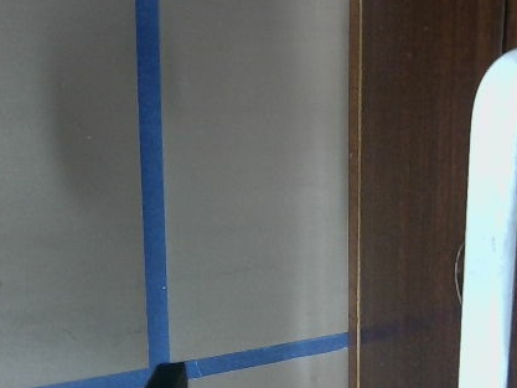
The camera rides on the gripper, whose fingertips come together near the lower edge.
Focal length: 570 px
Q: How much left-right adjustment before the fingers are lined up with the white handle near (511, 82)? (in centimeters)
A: 3.6 centimeters to the right.
